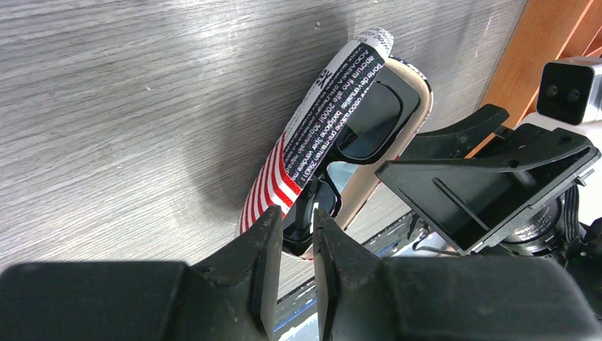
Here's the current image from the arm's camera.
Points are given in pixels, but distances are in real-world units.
Operator: What distance is there between pixel <114, 143> and pixel <236, 20>?
Robot: 8.1 centimeters.
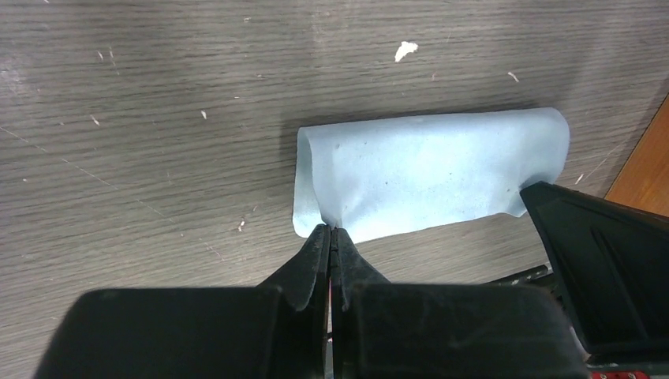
Operator: What distance is there between pixel <170, 28> and pixel <292, 220>?
Robot: 9.6 centimeters.
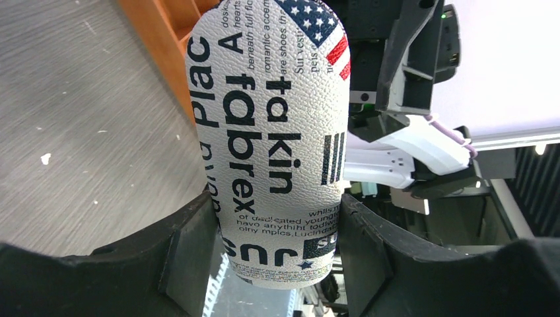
Operator: What distance is there between pixel <21, 97> and pixel <72, 241>?
Robot: 13.5 centimeters.
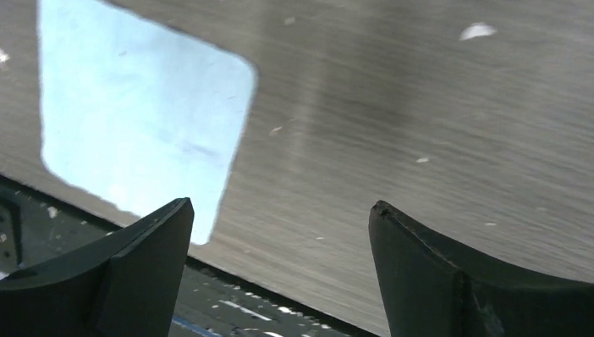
Operator: What distance is there between pixel <566, 46> and pixel <9, 215>?
Robot: 38.0 centimeters.
